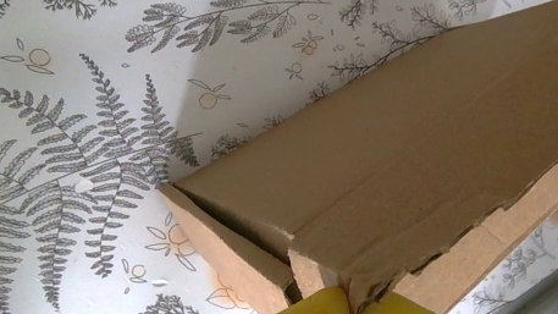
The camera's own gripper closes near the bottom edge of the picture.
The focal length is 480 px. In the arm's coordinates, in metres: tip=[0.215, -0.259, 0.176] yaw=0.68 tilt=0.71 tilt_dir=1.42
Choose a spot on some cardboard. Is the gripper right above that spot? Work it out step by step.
Cardboard: pixel (408, 180)
Where the gripper would land: (292, 278)
Error right in the image ≈ 0.022 m
Error up in the image ≈ 0.025 m
Image right, in the arm's axes = (cos(yaw), sin(yaw)) = (cos(0.68), sin(0.68)) = (0.778, 0.629)
Image up, in the arm's axes = (-sin(yaw), cos(yaw)) = (-0.629, 0.778)
Move = error right * image right + error up * image up = 0.022 * (0.778, 0.629) + 0.025 * (-0.629, 0.778) = (0.001, 0.033) m
Goal = tip + move = (0.215, -0.259) + (0.001, 0.033) = (0.216, -0.226) m
Length of the move = sqrt(0.001^2 + 0.033^2) = 0.033 m
Lined up (within 0.02 m)? 0.033 >= 0.02, so no
